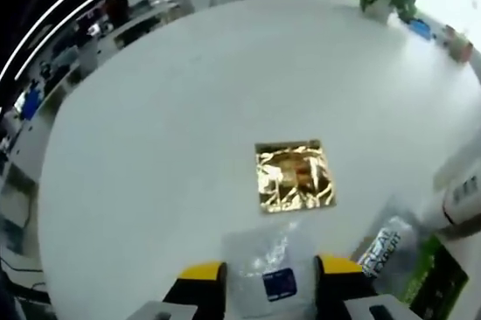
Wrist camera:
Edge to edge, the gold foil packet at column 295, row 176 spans 62 mm.
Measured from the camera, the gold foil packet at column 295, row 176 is 156 mm away.
